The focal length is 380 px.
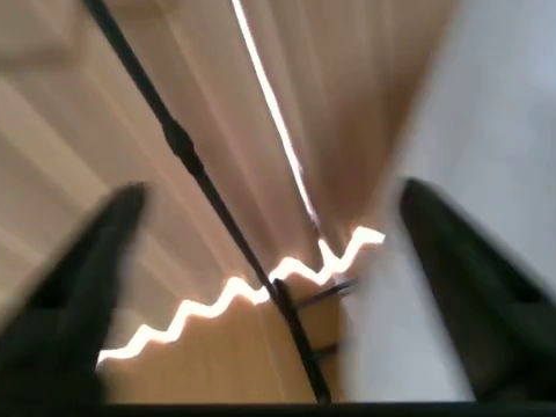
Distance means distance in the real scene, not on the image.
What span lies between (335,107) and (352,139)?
0.386 feet

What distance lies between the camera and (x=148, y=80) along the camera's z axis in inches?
19.57

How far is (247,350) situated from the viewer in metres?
1.271

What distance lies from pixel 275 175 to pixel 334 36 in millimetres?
356

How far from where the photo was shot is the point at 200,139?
2.771 ft

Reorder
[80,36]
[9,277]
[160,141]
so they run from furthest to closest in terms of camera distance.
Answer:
1. [9,277]
2. [160,141]
3. [80,36]

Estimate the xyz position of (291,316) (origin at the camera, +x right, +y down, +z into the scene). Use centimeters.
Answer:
(3.7, 35.3, 124.8)

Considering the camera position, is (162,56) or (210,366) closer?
(162,56)

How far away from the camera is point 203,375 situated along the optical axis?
49.70 inches

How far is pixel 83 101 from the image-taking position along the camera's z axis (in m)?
0.674

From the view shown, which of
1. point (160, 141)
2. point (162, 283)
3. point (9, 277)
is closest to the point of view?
point (160, 141)

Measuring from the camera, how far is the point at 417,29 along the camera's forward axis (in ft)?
2.603

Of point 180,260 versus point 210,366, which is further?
point 210,366

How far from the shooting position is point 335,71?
0.803 meters

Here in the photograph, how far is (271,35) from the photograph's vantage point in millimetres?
682

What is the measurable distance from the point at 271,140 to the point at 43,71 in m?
0.475

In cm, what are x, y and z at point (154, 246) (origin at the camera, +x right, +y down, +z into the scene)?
(-33.1, 9.9, 98.0)

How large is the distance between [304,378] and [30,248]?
0.859 meters

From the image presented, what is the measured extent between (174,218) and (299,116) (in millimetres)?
416

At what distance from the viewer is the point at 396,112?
93.8 centimetres

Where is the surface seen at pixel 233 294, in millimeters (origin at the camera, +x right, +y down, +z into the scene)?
(-168, 311, 1364)

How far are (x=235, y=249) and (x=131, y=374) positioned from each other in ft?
2.157

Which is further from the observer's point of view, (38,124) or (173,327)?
(173,327)
